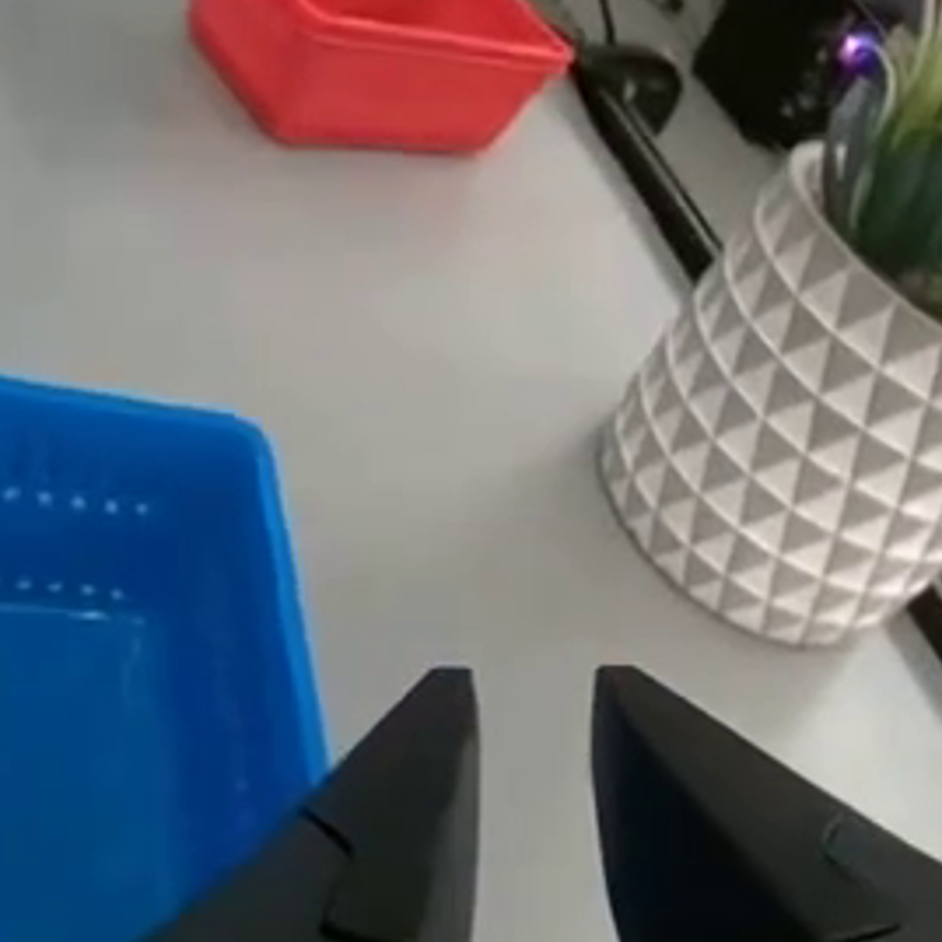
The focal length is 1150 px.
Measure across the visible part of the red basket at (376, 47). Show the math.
Physical span ≈ 16.2 cm
Edge pixels: (194, 31), (551, 31)
Span in pixels = 551 - 194 = 357 px
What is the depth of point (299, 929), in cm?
6.0
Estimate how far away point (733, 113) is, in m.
3.56
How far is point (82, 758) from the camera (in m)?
0.24
